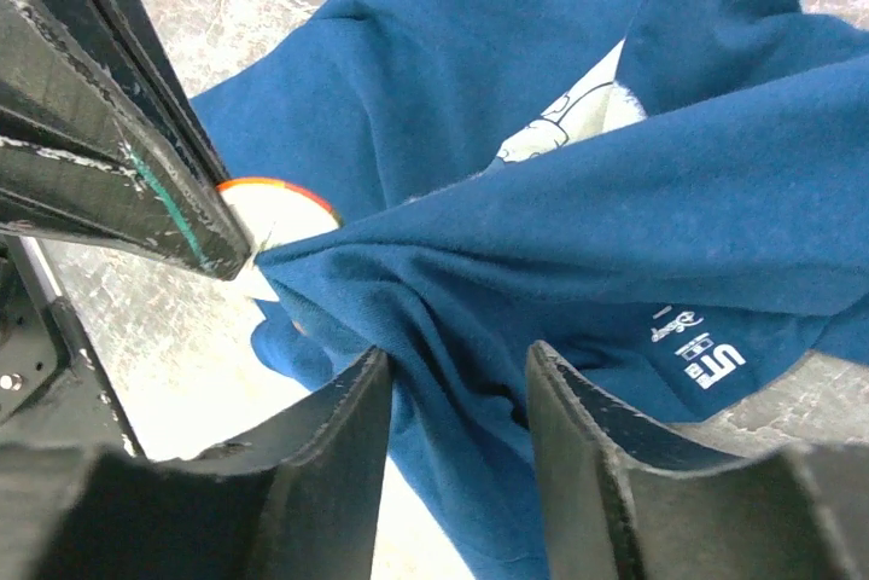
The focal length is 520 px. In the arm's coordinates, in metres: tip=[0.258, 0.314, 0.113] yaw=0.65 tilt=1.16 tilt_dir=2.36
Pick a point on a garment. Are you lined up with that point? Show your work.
Garment: at (735, 235)
Where the gripper would land if it went straight down: (458, 350)
Gap right in the image ≈ 0.081 m
Gap up in the image ≈ 0.036 m
Image right, in the arm's axes = (cos(yaw), sin(yaw)) = (cos(0.65), sin(0.65)) = (0.796, 0.605)
Image up, in the arm's axes = (-sin(yaw), cos(yaw)) = (-0.605, 0.796)
Move = gap right × image right + gap up × image up = 0.081 × (0.796, 0.605) + 0.036 × (-0.605, 0.796) = (0.043, 0.078) m
Target = tip + move = (0.258, 0.314) + (0.043, 0.078) = (0.301, 0.392) m
Distance to move = √(0.043² + 0.078²) = 0.089 m
Lined up (within 0.02 m)? 0.089 ≥ 0.02, so no
